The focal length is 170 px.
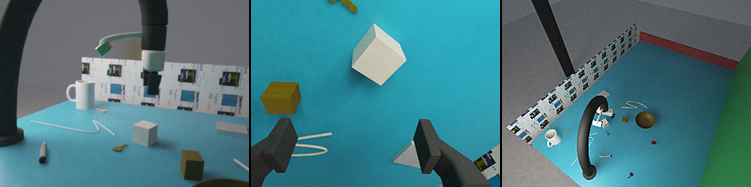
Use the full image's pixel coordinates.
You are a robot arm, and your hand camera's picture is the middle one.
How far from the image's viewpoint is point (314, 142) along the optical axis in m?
0.38

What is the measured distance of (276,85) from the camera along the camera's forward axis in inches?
10.06

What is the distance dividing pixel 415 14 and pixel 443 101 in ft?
0.56

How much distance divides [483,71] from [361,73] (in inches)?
7.77

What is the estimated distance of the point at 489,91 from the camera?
307 mm

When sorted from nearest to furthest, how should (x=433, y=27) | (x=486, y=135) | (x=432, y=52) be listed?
(x=433, y=27) → (x=432, y=52) → (x=486, y=135)

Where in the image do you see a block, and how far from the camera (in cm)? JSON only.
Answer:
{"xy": [377, 55], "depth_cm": 19.5}

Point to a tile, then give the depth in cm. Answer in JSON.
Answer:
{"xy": [407, 156], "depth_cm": 41.5}

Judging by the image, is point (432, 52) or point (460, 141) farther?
point (460, 141)

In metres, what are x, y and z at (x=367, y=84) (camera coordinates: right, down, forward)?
(-0.014, -0.016, 0.278)

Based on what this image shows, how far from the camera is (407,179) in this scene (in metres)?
0.52

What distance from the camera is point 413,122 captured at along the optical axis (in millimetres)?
349

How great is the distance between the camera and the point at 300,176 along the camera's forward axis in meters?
0.48

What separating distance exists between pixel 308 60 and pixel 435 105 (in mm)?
240

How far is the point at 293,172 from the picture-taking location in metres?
0.46

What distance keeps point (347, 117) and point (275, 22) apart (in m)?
0.20

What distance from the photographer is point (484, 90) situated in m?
0.30

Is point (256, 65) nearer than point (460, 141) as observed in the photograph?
Yes

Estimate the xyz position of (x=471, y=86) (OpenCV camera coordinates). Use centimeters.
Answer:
(16.5, -1.2, 29.7)
